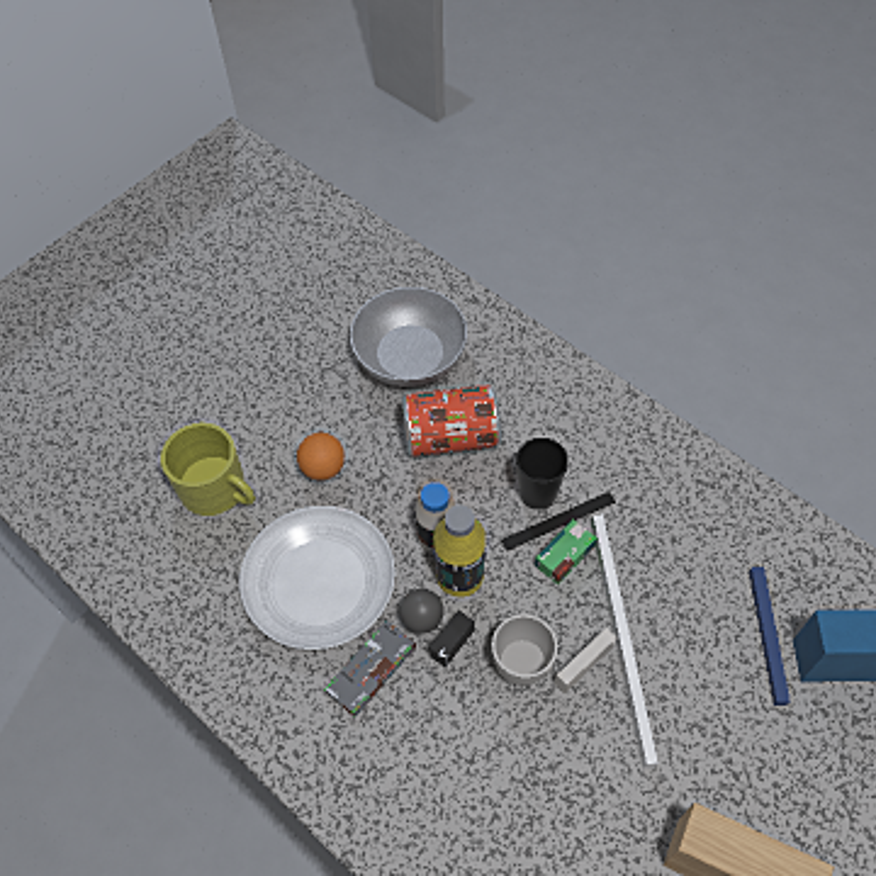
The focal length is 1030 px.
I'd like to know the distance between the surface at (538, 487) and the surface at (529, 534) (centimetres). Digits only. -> 6.8
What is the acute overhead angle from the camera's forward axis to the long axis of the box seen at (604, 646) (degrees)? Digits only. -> 50
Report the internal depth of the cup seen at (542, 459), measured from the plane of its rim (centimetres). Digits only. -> 7.5
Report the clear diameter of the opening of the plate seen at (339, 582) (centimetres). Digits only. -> 16.8
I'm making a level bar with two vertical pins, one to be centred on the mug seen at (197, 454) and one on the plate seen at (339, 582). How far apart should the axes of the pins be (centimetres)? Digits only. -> 18.6
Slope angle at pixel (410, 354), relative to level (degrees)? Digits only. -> 0
